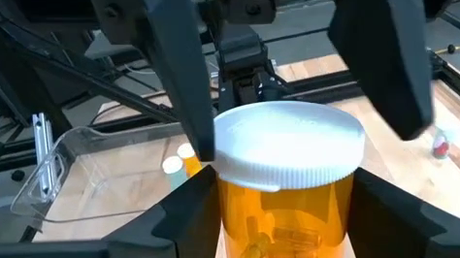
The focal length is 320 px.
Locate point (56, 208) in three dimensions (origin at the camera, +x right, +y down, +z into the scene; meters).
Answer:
(-0.283, 0.131, 0.539)

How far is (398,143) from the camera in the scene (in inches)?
18.53

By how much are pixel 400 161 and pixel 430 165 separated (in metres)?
0.039

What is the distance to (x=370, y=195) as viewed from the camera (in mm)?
77

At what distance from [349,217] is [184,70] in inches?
2.49

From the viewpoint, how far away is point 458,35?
2281 millimetres

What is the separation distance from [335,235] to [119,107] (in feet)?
2.334

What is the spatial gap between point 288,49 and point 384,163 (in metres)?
2.347

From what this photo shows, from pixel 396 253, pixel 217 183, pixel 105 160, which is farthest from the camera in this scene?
pixel 105 160

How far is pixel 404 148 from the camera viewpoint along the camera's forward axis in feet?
1.508

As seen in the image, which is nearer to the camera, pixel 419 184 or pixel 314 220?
pixel 314 220

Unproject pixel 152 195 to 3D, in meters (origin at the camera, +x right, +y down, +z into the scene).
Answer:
(-0.123, 0.105, 0.512)

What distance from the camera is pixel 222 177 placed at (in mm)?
86

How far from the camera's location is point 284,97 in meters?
0.605

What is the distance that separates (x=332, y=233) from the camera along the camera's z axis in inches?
3.30

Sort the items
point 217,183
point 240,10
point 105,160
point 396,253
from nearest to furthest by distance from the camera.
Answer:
point 396,253 < point 217,183 < point 240,10 < point 105,160

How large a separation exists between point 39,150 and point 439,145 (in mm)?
651

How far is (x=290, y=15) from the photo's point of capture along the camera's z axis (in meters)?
3.292

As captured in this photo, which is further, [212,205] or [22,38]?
[22,38]

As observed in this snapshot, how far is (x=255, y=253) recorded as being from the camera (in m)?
0.087

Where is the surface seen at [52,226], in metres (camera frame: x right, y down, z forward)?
(-0.217, 0.120, 0.405)

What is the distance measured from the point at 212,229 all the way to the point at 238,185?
1.5 cm

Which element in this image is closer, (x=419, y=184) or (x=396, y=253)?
(x=396, y=253)
